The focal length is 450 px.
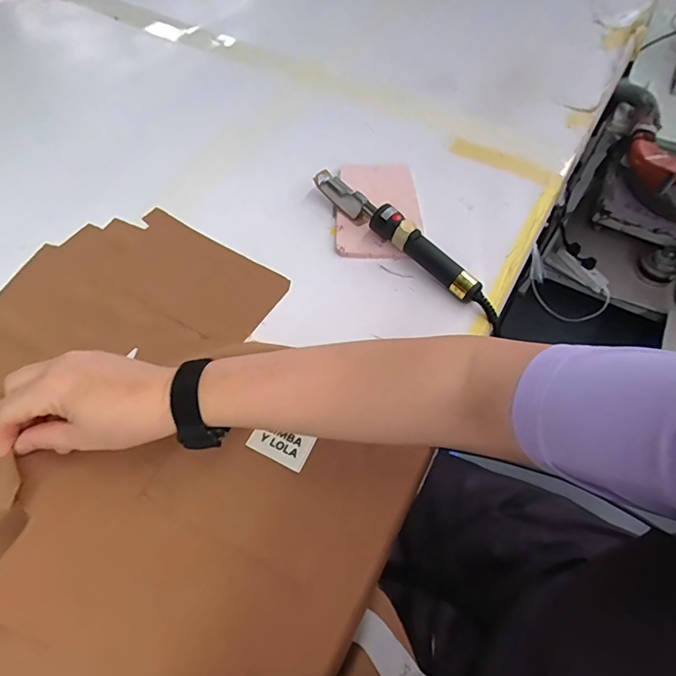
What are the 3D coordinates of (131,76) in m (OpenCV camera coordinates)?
(-0.398, -0.504, 0.875)

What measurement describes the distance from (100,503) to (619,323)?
5.142 feet

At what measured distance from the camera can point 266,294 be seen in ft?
1.805

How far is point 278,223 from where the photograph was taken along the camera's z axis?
0.681 meters

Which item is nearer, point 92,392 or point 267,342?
point 92,392

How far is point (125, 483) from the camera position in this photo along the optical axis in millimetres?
385

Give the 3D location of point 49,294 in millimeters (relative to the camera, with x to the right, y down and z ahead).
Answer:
(-354, -54, 558)

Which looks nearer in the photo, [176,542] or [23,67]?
[176,542]

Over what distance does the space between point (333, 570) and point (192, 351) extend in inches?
10.53

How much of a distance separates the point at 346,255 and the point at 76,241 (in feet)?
1.175

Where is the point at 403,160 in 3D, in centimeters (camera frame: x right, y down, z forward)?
(9.8, -26.6, 67.9)

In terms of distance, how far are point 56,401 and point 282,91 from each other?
62.8 centimetres

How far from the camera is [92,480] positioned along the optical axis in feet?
1.224

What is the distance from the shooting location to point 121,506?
380 mm

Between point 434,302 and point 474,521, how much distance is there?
10.53 inches

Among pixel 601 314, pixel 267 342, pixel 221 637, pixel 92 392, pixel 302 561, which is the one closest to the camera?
pixel 92 392

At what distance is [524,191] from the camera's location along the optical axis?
0.659 m

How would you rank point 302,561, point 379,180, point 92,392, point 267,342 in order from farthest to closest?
point 379,180 → point 267,342 → point 302,561 → point 92,392

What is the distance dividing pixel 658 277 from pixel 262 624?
1.610 meters

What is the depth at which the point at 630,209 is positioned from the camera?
1407 mm

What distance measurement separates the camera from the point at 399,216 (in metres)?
0.562

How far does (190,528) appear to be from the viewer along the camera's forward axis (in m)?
0.393
